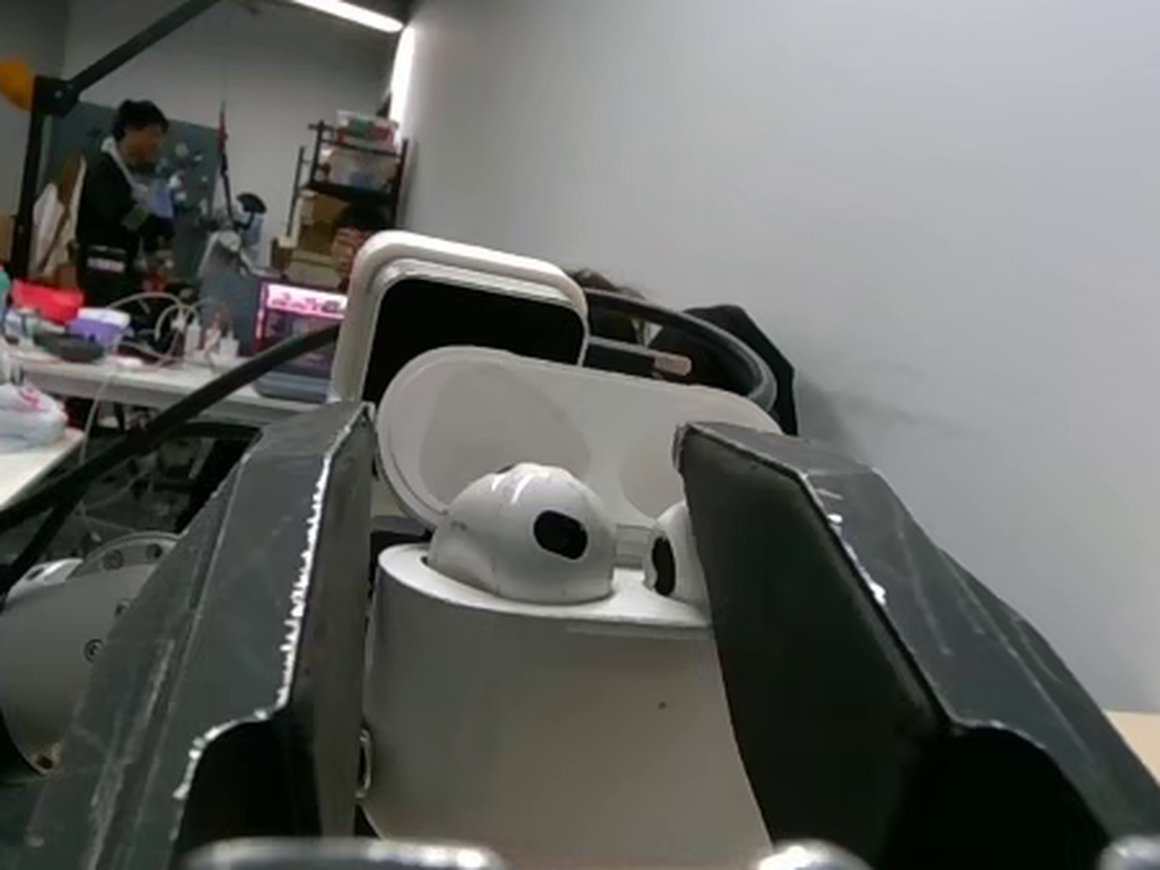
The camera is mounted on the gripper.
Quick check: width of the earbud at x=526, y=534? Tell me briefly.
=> To fit around the earbud at x=526, y=534, the fingers should spread 2.0 cm.
